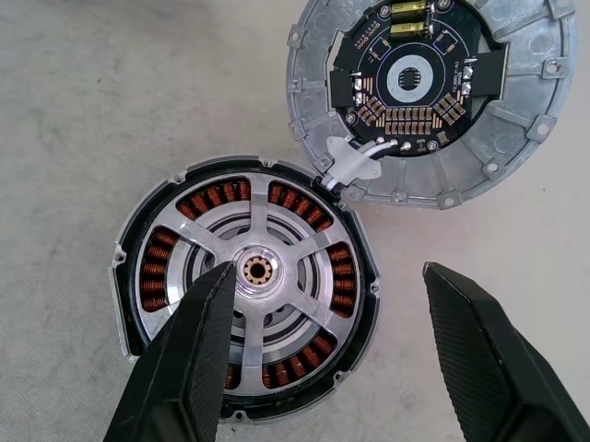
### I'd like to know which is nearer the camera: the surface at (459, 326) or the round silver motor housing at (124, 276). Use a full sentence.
Measured from the camera, the closer of the surface at (459, 326) and the round silver motor housing at (124, 276) is the surface at (459, 326).

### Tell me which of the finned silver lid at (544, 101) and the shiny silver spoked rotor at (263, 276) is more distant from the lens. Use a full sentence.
Ranking the finned silver lid at (544, 101) and the shiny silver spoked rotor at (263, 276) by depth, the farther comes out as the shiny silver spoked rotor.

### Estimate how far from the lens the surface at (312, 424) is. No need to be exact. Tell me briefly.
The surface at (312, 424) is at a depth of 137mm.

